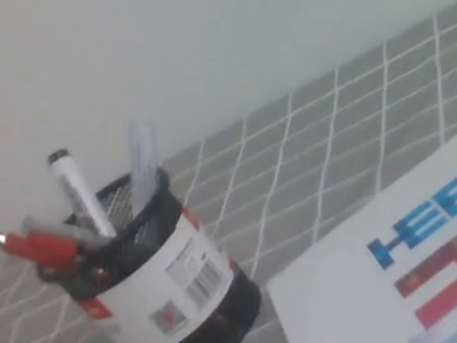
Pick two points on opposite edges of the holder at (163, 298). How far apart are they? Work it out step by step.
True span ~ 7.4 cm
Opposite edges: (108, 332), (200, 232)
Apparent span = sqrt((200 - 108)**2 + (332 - 232)**2) = 136 px
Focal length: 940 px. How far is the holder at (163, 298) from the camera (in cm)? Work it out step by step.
Depth = focal length * true span / apparent span = 940 * 7.4 / 136 = 51.1 cm
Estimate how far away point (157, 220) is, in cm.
53.2
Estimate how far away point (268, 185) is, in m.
0.713
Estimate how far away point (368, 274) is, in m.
0.497
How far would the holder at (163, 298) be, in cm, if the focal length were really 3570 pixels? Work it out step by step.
Depth = focal length * true span / apparent span = 3570 * 7.4 / 136 = 194.2 cm
